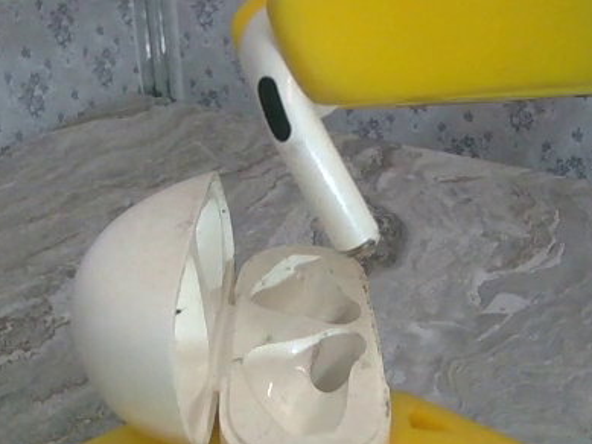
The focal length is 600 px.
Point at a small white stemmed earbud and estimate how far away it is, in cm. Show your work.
Position in the image: (309, 154)
Opposite edges: (255, 12), (358, 249)
Size in pixels = sqrt((358 - 255)^2 + (249 - 12)^2) = 258 px
Physical size ≈ 3.2 cm
Distance = focal length * physical size / size in pixels = 600 * 3.2 / 258 = 7.4 cm
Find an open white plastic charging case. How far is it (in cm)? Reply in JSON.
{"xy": [302, 412], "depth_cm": 6.8}
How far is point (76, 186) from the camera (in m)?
0.55
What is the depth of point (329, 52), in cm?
6.6
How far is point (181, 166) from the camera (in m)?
0.58
